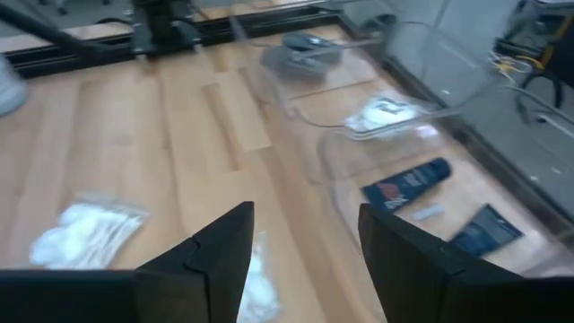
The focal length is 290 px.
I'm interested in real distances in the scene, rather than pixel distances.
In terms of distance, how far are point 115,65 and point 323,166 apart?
444mm

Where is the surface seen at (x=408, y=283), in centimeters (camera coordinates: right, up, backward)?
(3.1, -3.0, -7.2)

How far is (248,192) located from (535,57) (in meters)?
2.595

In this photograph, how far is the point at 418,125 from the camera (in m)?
0.350

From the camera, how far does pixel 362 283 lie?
0.288m

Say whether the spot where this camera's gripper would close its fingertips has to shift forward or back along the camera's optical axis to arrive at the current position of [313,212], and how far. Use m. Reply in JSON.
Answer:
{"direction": "forward", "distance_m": 0.231}

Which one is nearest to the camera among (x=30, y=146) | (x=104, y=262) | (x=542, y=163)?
(x=104, y=262)

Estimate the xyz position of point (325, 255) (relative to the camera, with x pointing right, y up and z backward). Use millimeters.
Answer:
(43, -97, -307)

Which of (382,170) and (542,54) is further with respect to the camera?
(542,54)

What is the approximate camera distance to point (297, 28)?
0.628m

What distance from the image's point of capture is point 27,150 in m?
0.405

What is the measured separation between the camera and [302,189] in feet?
1.183

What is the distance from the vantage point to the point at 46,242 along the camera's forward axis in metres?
0.289

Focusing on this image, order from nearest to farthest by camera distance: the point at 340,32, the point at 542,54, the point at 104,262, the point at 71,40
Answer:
the point at 104,262, the point at 71,40, the point at 340,32, the point at 542,54

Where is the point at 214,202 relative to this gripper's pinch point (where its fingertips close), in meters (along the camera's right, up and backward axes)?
(-0.094, -0.028, -0.240)

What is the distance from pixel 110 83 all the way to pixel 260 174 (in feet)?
1.118

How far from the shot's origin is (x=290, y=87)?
1.627 feet

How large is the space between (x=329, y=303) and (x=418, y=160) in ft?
0.741

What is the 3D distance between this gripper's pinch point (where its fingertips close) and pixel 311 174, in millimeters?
268

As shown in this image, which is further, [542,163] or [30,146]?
[30,146]

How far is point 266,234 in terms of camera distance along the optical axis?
0.322m

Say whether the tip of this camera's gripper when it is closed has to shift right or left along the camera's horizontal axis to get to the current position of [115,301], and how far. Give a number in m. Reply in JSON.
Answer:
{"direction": "left", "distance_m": 0.030}

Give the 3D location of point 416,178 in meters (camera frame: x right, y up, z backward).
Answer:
(0.158, -0.018, -0.345)

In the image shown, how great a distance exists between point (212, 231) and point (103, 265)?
10.98 inches

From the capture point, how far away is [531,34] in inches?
89.39

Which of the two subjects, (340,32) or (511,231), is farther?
(340,32)

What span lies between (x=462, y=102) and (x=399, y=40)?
0.534 ft
